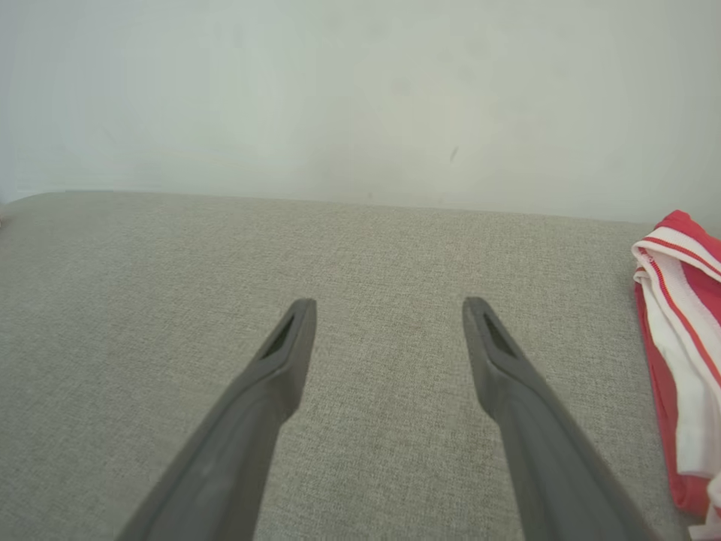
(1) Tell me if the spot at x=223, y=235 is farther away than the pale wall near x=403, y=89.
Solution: Nope.
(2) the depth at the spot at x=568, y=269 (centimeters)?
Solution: 23.6 cm.
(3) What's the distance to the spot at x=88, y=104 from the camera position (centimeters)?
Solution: Roughly 59.5 cm.
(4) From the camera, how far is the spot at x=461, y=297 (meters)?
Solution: It's about 0.225 m away.
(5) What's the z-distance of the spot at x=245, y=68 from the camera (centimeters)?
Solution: I'd say 46.6 cm.
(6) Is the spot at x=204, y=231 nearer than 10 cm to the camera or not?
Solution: Nope.
